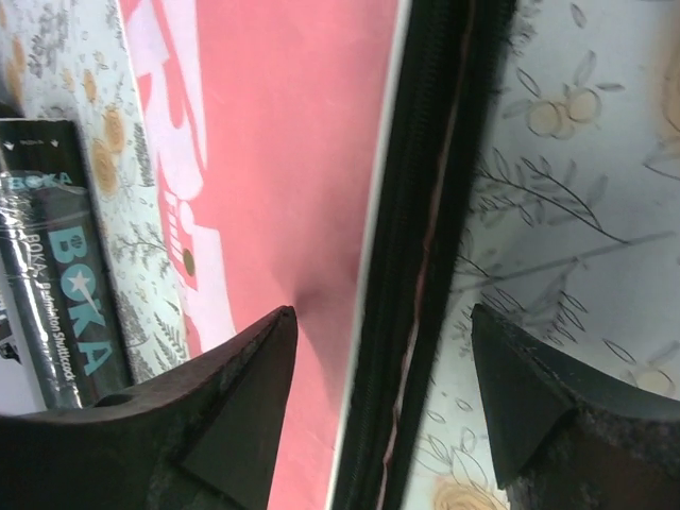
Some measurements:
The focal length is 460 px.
**Determine the distance from pixel (322, 369) to pixel (389, 256). Measure in cm.**
5.7

**How far into the scene is pixel (367, 247), counting from the camera? Measure in cm.**
14.4

**Okay, pixel (322, 369) versus pixel (198, 438): which one's closer to the camera?**
pixel (198, 438)

**Estimate depth: pixel (389, 256). Measure in cm.**
14.2

**What's the straight distance from pixel (354, 441) over to pixel (367, 247)? Measure in cm.**
8.0

**For this photo, is pixel (354, 441) or pixel (141, 261) closer to the camera?**
pixel (354, 441)

